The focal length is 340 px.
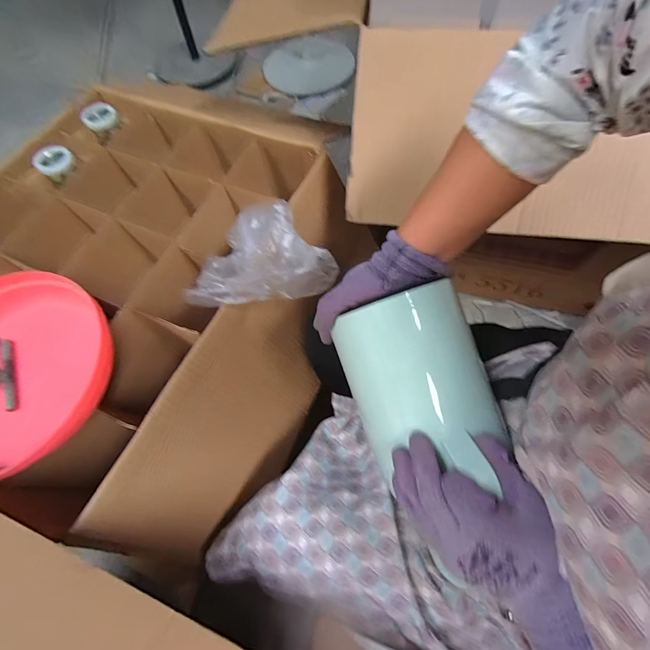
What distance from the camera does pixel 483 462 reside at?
0.879 ft

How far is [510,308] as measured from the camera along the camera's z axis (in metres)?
0.94

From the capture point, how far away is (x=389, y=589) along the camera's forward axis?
0.33 m

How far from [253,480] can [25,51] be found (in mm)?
2324

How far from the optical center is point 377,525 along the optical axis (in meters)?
0.36

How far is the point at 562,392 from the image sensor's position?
0.23m

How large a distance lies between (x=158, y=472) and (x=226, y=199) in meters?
0.41

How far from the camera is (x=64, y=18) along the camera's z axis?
1495 mm

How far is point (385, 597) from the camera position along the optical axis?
326 mm

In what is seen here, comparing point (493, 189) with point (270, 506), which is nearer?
point (493, 189)

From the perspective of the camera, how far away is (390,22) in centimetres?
40.9

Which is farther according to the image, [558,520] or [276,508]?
[276,508]

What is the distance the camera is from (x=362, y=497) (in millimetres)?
391

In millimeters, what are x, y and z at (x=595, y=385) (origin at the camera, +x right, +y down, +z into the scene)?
(162, 36, 201)

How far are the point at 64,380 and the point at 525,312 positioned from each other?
102.2 centimetres

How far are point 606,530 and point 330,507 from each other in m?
0.27

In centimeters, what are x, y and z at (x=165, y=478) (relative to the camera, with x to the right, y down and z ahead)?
(-18.0, 17.3, 37.8)

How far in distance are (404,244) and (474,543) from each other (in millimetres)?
228

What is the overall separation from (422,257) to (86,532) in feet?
1.33

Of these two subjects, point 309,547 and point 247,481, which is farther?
point 247,481

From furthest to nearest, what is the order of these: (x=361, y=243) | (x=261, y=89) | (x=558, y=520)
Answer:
(x=261, y=89) → (x=361, y=243) → (x=558, y=520)

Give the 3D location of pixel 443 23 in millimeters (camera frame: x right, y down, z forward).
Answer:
(143, -363, 405)

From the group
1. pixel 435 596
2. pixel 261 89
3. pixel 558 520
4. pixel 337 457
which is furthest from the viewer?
pixel 261 89
